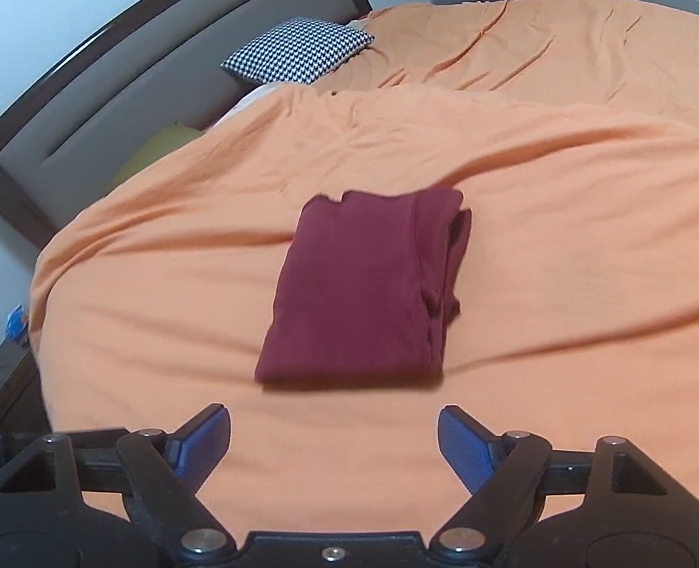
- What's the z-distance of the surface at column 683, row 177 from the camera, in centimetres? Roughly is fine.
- 39 centimetres
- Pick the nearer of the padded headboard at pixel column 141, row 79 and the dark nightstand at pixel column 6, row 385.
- The dark nightstand
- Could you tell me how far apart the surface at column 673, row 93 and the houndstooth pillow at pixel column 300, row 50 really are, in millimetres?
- 1291 millimetres
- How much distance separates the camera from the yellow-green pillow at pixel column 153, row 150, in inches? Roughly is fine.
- 59 inches
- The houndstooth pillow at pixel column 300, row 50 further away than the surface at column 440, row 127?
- Yes
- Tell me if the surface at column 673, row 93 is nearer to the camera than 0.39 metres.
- No
